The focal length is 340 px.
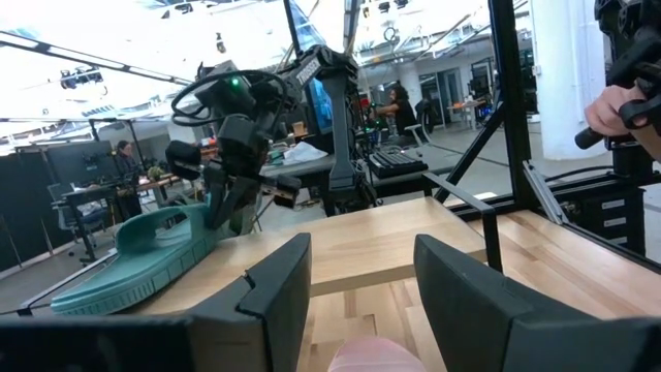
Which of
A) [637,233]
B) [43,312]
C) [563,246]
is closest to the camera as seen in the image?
[43,312]

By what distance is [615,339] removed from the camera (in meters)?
0.039

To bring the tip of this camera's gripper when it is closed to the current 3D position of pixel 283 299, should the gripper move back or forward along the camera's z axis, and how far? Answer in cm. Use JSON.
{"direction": "back", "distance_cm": 4.1}

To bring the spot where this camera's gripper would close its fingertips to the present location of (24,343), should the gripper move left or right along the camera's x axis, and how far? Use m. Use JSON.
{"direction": "left", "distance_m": 0.043}

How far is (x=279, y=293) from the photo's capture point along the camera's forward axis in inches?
2.60

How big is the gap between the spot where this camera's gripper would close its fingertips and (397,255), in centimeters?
24.9

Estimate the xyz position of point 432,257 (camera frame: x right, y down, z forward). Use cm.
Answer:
(2.6, 1.8, 8.9)

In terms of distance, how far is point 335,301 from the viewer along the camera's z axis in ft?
2.077

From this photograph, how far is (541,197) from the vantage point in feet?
2.714

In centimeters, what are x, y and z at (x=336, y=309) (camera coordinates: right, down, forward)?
(0.5, 21.8, 60.5)

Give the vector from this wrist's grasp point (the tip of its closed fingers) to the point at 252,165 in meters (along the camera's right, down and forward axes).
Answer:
(-0.120, -0.051, 0.344)

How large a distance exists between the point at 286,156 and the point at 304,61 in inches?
37.99

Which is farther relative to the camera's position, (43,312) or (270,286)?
(43,312)

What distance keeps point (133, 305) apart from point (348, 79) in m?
0.570

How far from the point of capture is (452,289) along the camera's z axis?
0.258 ft

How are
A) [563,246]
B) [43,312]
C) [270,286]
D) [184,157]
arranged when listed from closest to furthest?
[270,286], [43,312], [184,157], [563,246]

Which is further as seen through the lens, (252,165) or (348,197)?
(348,197)

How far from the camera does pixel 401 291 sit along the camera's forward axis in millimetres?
617

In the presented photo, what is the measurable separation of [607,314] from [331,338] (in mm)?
389

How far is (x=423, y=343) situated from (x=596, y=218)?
2.458 feet

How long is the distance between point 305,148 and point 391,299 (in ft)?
3.588

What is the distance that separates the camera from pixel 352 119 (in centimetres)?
73.7

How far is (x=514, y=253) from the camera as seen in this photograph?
0.666 meters

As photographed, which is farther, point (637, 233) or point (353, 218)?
point (637, 233)

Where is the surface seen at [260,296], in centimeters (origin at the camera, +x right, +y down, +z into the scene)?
(-1.4, 2.1, 6.5)

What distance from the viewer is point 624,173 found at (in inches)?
36.22

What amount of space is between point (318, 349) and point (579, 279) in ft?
1.432
